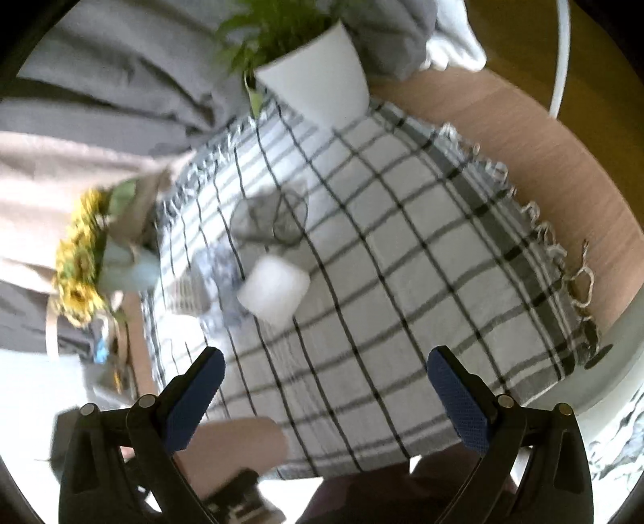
In terms of depth, which comes first from the camera: the spot at pixel [429, 242] or the spot at pixel [442, 355]?
Options: the spot at pixel [442, 355] | the spot at pixel [429, 242]
the spot at pixel [442, 355]
How far does the spot at pixel [442, 452] lie from the point of view of this shot?
Options: 18.7 cm | 29.2 cm
18.7 cm
The spot at pixel [145, 179] vs the spot at pixel [385, 416], which is nearer the lens?
Options: the spot at pixel [385, 416] | the spot at pixel [145, 179]
the spot at pixel [385, 416]
If I'm looking through this camera, how far away is the spot at pixel [253, 77]?
Options: 24.5 cm | 15.2 cm | 9.4 cm
24.5 cm
Checking: how far is the spot at pixel [124, 290] from my camera right now?
Options: 86.3 cm | 60.8 cm | 42.9 cm
42.9 cm
Estimate the distance that separates the spot at pixel [385, 416] and the spot at pixel [442, 355].
Options: 25.6 cm | 58.2 cm | 16.9 cm | 38.6 cm
16.9 cm
